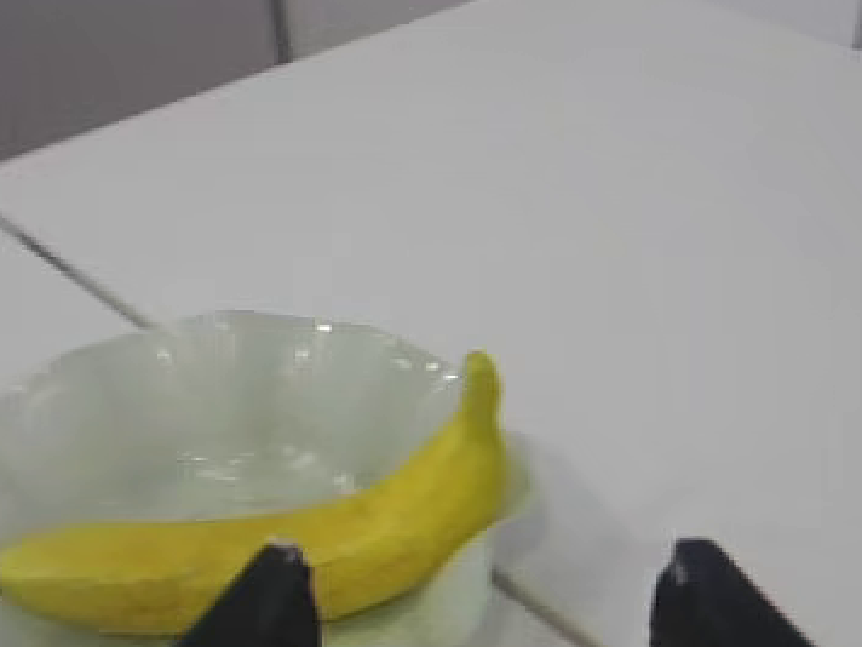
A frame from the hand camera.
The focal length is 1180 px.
the banana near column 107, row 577 along-axis offset from fingertips	0.251 meters
sideways alignment to the banana	0.128 meters to the left
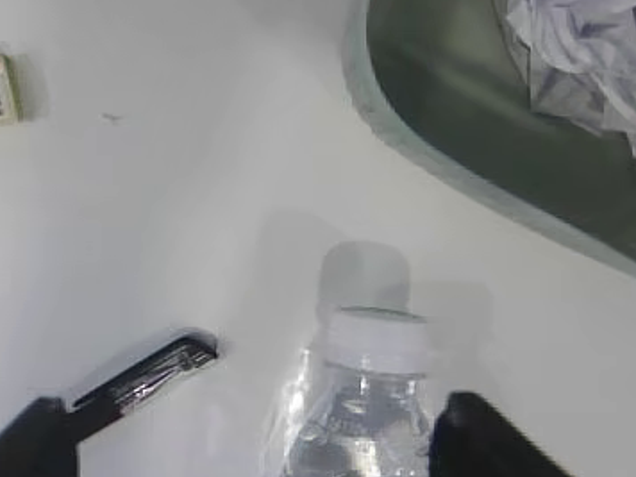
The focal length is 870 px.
the white cap along-axis offset from fingertips	0.134 meters
sideways alignment to the white cap	0.039 meters to the right
